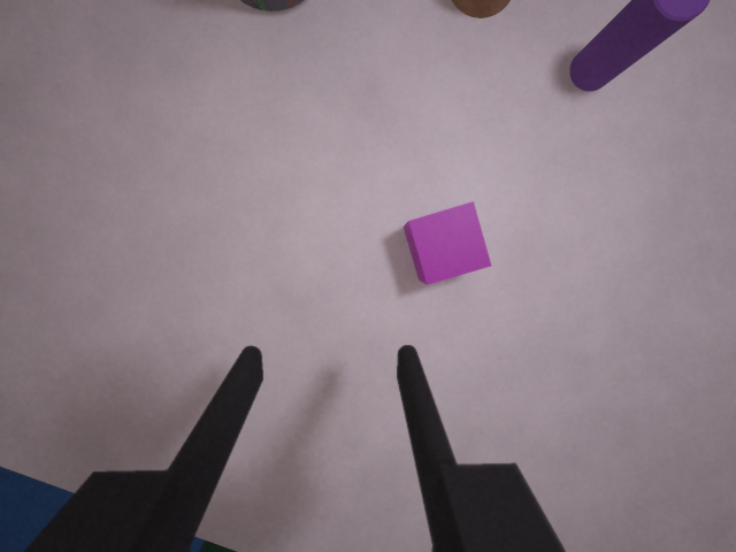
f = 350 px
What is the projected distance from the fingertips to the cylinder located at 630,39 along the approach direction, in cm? The approach depth from the fingertips to the cylinder located at 630,39 is about 7.7 centimeters.
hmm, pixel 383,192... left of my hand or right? Relative to the gripper, pixel 383,192 is on the right.
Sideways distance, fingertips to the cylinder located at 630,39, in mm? The lateral move that lines the hand up with the cylinder located at 630,39 is 165 millimeters right.
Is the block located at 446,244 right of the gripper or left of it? With the gripper as reference, the block located at 446,244 sits to the right.
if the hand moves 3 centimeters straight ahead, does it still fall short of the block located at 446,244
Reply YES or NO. YES
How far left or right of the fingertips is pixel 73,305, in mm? The lateral move that lines the hand up with pixel 73,305 is 200 millimeters left.
